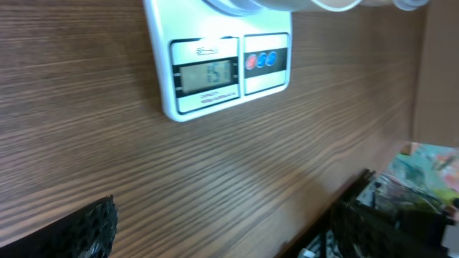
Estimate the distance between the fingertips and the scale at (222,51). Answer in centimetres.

13.7

